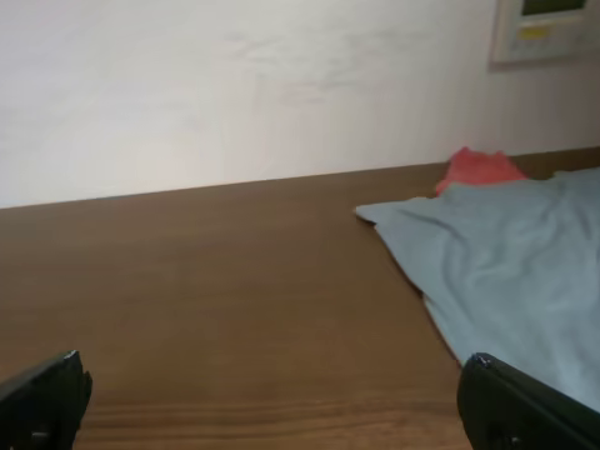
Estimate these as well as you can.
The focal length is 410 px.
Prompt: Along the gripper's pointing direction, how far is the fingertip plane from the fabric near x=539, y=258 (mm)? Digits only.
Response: 246

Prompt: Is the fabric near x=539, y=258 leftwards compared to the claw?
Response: no

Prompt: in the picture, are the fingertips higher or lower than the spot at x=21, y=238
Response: lower

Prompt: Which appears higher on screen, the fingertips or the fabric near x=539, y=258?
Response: the fabric near x=539, y=258

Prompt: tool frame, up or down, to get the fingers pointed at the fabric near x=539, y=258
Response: down

